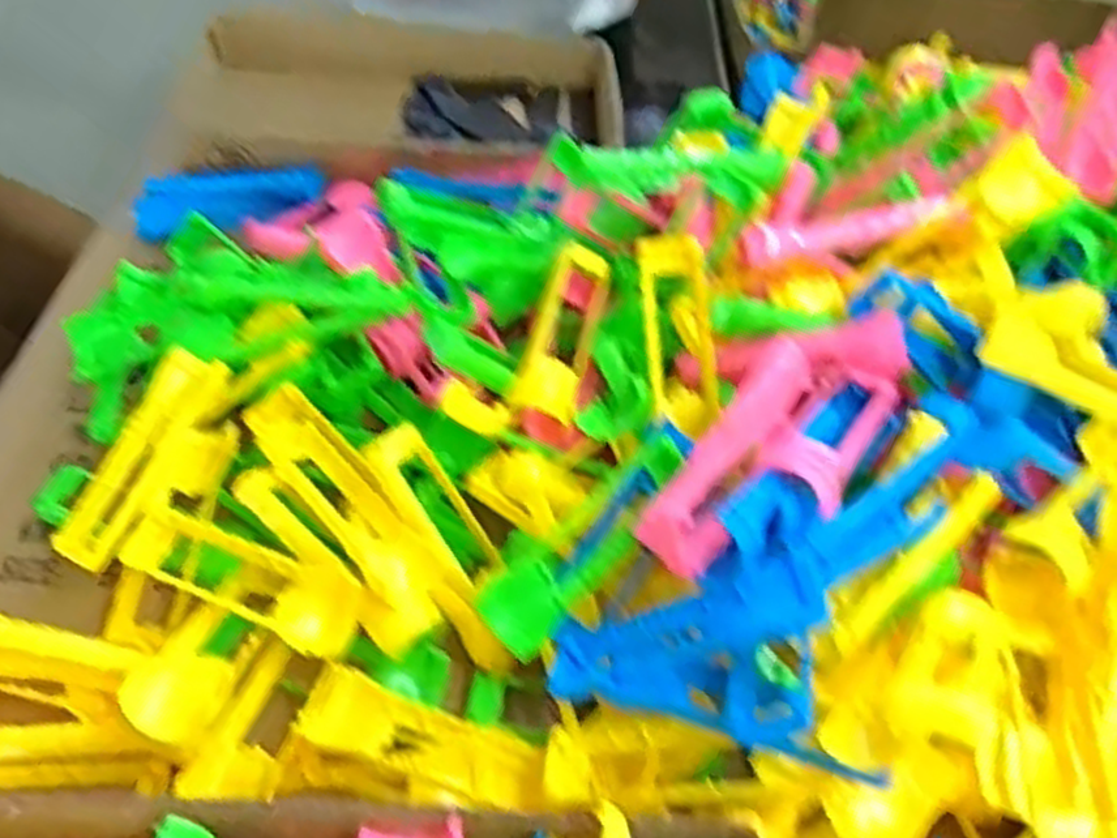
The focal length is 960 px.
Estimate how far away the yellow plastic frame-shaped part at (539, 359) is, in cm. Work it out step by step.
Endpoints: (590, 249), (538, 412)
Real size ≈ 12.3 cm
Apparent size = √((590 - 538)² + (412 - 249)²) = 171 px
Depth = focal length · real size / apparent size = 960 · 12.3 / 171 = 69.1 cm
